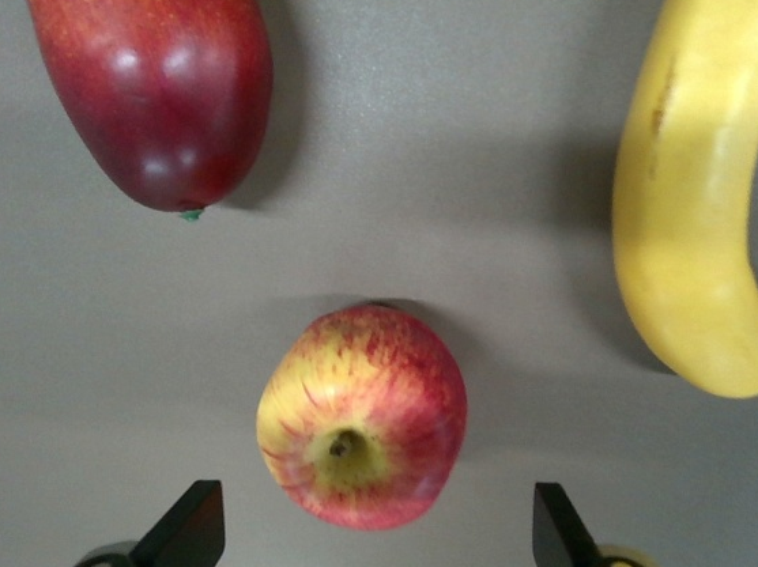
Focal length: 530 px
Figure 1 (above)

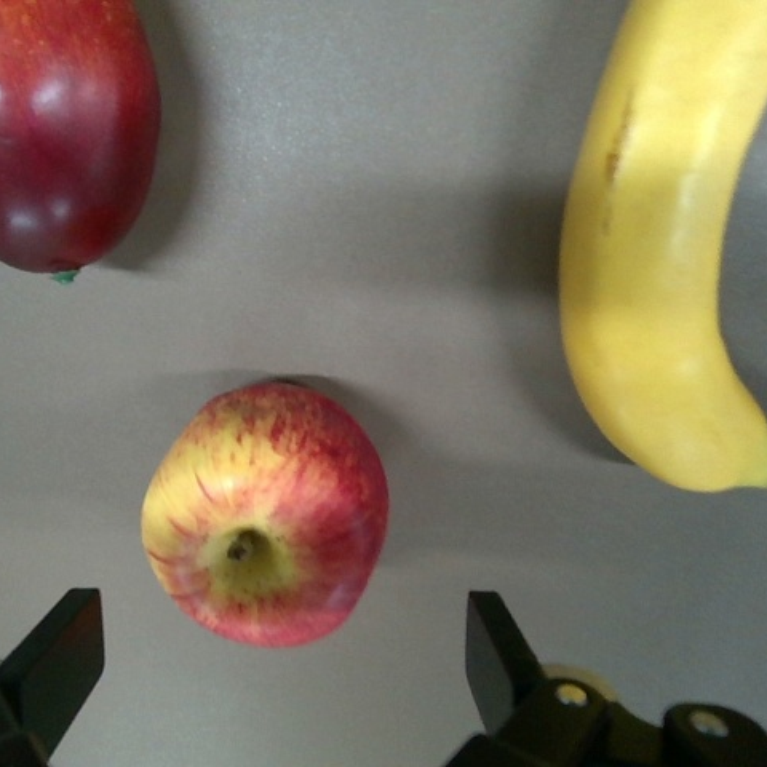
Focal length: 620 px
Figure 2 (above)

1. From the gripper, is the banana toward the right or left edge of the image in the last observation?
Right
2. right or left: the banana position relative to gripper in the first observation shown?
Right
